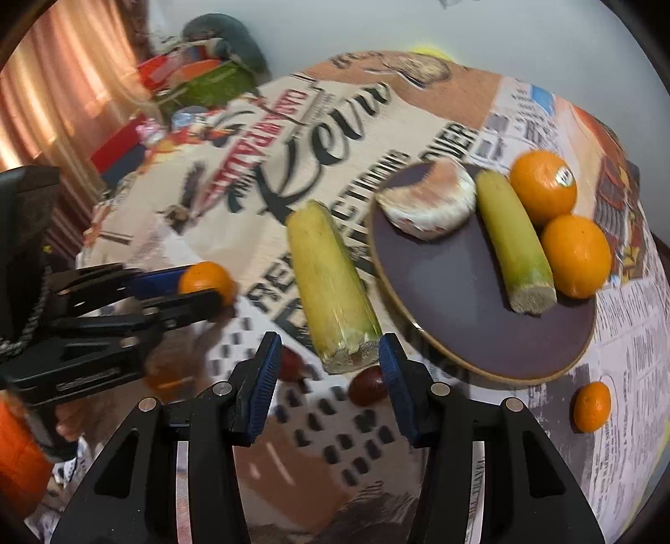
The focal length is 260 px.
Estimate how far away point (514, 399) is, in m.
0.062
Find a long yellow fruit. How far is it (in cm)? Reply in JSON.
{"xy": [343, 324], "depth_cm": 12.2}
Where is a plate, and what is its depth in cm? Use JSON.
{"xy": [445, 284], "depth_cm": 15.2}
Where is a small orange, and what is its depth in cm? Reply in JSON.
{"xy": [531, 173], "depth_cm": 14.2}
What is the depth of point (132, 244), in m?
0.242
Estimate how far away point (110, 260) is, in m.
0.248
